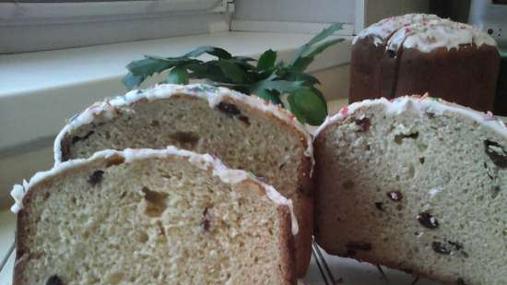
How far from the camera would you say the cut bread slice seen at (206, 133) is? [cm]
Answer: 48.6 centimetres
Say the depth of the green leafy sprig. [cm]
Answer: 54.8 centimetres
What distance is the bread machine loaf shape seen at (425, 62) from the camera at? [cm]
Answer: 69.4 centimetres
